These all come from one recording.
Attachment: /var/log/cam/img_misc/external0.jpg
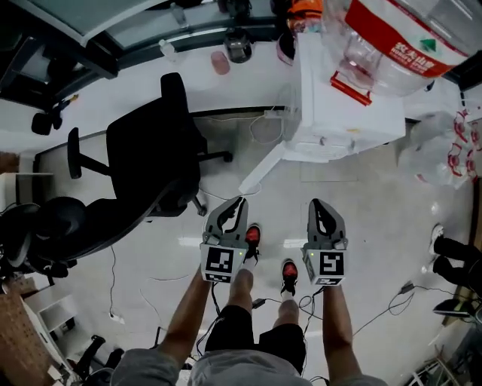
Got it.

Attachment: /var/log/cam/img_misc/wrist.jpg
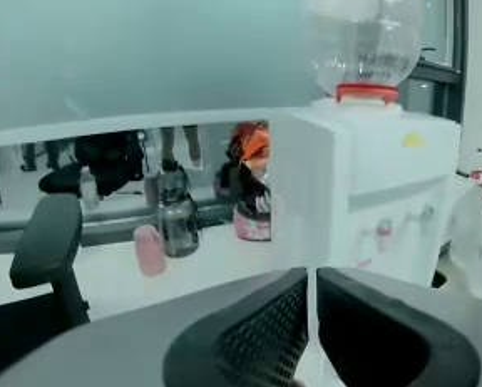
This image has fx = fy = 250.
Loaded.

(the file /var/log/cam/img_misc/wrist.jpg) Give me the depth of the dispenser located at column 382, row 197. I'd estimate 376 millimeters.
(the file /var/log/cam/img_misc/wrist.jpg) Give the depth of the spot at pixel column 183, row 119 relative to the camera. 868 millimeters, roughly.
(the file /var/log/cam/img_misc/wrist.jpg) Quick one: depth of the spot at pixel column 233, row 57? Depth: 832 millimeters.
